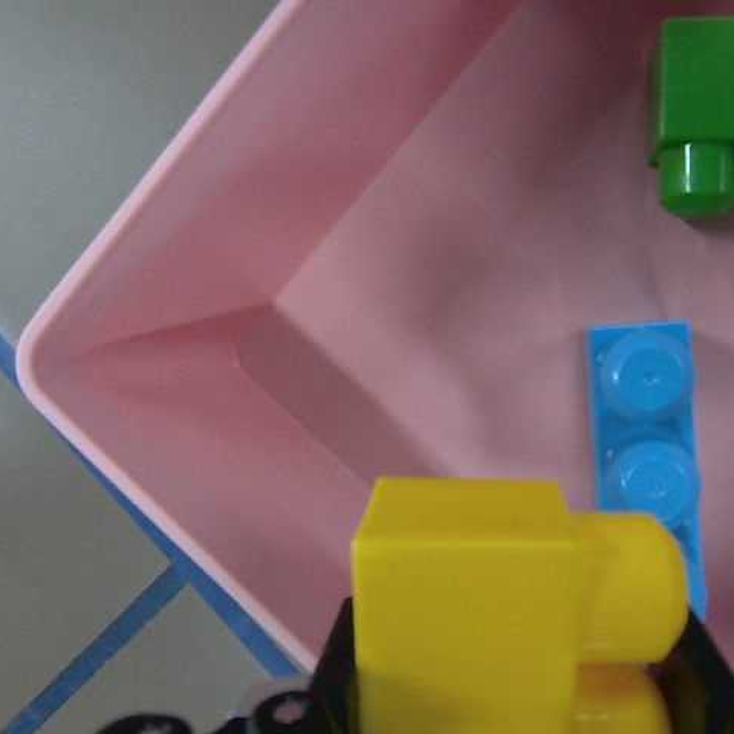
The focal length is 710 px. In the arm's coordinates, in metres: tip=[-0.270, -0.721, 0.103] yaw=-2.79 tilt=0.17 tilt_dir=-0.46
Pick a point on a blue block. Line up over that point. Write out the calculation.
Blue block: pixel (641, 367)
Spot straight below the gripper: (519, 624)
Error right in the image ≈ 0.033 m
Error up in the image ≈ 0.057 m
Image right, in the arm's axes = (cos(yaw), sin(yaw)) = (cos(-2.79), sin(-2.79)) = (-0.939, -0.344)
Image up, in the arm's axes = (-sin(yaw), cos(yaw)) = (0.344, -0.939)
Move = error right * image right + error up * image up = 0.033 * (-0.939, -0.344) + 0.057 * (0.344, -0.939) = (-0.011, -0.065) m
Target = tip + move = (-0.270, -0.721) + (-0.011, -0.065) = (-0.281, -0.786) m
Length of the move = sqrt((-0.011)^2 + (-0.065)^2) = 0.066 m
Lined up before moving (within 0.02 m)? 0.066 >= 0.02, so no
